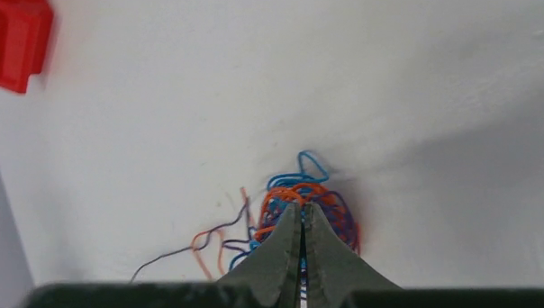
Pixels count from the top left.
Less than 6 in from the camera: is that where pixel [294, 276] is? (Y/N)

Y

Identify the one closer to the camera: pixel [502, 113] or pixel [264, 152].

pixel [502, 113]

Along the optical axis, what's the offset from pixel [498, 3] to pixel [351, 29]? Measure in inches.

2.1 in

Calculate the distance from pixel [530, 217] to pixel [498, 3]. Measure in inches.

3.9 in

